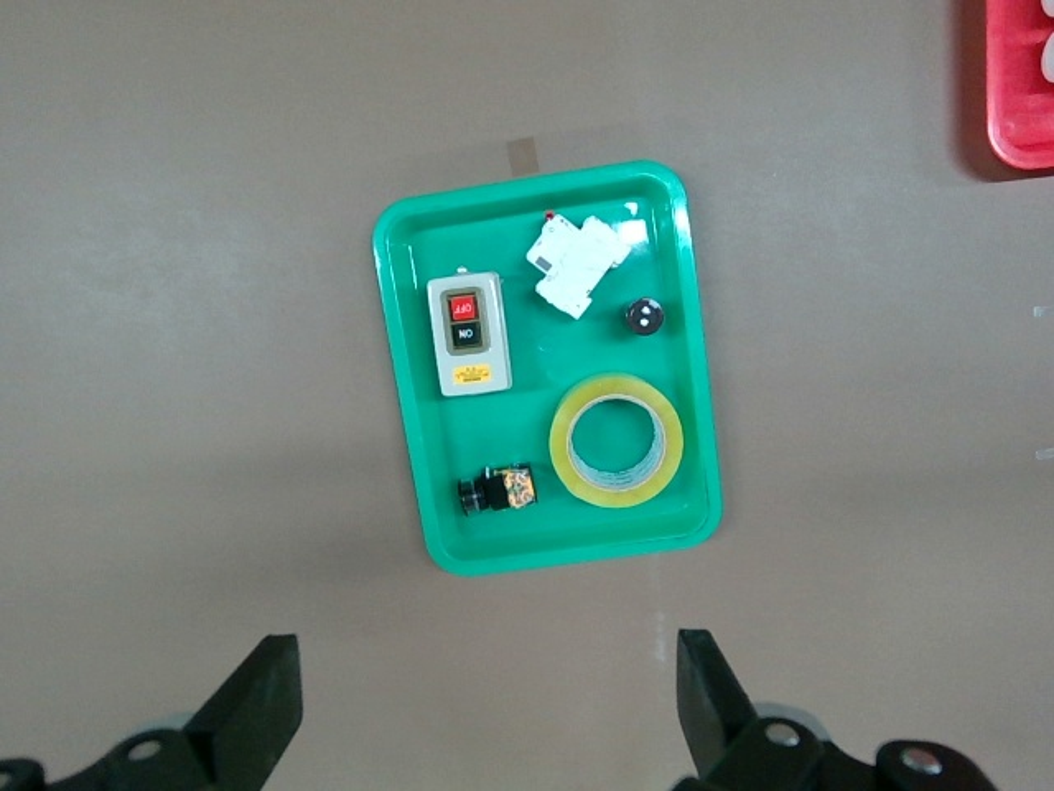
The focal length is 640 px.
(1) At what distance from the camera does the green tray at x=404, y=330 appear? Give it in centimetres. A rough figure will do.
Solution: 54 cm
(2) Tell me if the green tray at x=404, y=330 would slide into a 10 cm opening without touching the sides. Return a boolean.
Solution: False
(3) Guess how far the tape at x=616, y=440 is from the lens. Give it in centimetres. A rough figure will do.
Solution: 58 cm
